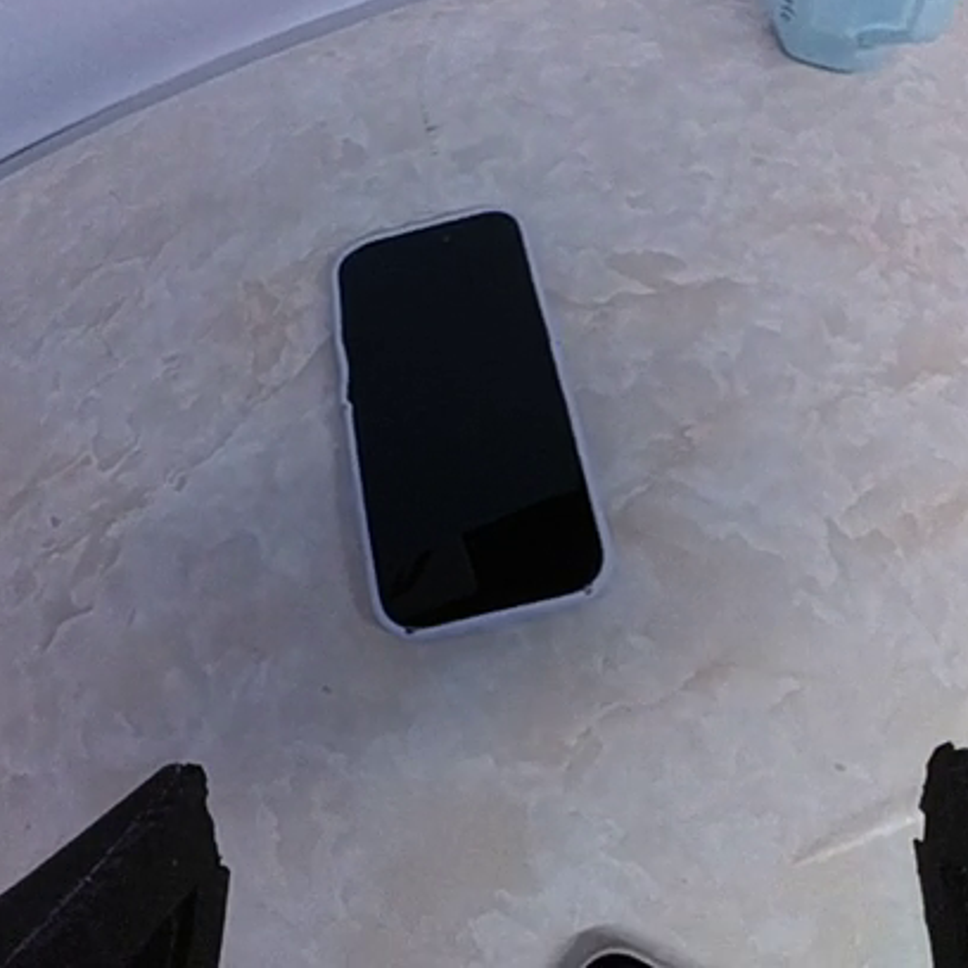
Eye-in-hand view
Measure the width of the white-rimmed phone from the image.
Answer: It measures about 7.3 centimeters.
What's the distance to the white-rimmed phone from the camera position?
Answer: Its depth is about 26.9 centimeters.
